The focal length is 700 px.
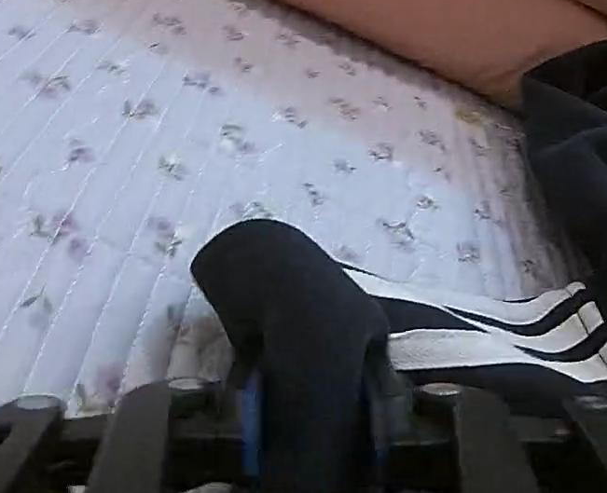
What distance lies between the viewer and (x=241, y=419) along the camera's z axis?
0.103 m

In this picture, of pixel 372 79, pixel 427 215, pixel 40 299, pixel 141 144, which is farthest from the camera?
pixel 372 79

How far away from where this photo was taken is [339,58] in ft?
1.208

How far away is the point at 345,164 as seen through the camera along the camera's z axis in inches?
11.48

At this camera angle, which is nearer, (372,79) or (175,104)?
(175,104)

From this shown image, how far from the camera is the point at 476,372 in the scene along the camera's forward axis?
19.8cm

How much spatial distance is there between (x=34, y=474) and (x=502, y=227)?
0.266 metres

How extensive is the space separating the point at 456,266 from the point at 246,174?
9.0 cm

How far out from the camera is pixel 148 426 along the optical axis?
0.091 meters

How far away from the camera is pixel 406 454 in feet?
0.321

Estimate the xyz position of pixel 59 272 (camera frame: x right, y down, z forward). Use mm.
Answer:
(-68, 8, 186)

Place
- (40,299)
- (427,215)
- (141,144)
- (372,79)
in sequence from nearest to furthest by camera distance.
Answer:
1. (40,299)
2. (141,144)
3. (427,215)
4. (372,79)

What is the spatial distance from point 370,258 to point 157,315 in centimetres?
9.1

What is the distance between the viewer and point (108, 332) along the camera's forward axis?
7.09 inches

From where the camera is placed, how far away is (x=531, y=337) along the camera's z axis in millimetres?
249

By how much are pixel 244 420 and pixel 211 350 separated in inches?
3.45

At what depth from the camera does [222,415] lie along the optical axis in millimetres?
105

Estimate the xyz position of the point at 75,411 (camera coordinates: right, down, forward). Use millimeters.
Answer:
(-55, 40, 159)

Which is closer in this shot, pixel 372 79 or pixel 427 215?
pixel 427 215

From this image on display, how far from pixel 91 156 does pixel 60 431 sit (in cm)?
14.8

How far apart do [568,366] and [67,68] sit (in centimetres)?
21.9

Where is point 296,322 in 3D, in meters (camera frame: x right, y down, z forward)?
(-0.001, 0.015, 0.139)

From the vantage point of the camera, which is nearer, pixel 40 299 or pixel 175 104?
pixel 40 299
